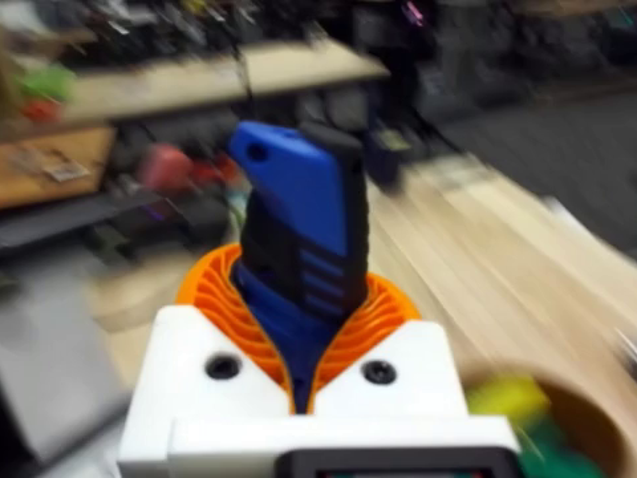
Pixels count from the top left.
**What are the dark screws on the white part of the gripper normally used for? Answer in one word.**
Fastening

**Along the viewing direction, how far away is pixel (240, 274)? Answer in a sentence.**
The distance between the lens and pixel (240, 274) is 154 mm.

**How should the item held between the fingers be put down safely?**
Lower it slowly onto a clear, flat surface and open the fingers only once it is resting there.

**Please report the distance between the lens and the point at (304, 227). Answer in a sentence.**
The point at (304, 227) appears at a camera distance of 140 mm.

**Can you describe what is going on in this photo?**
A white gripper with orange ribbed fingers is holding a blue and black object up in front of the camera. Behind it is a blurry, cluttered room with light wooden tabletops. Part of a round container with yellow and green things in it shows at the lower right.

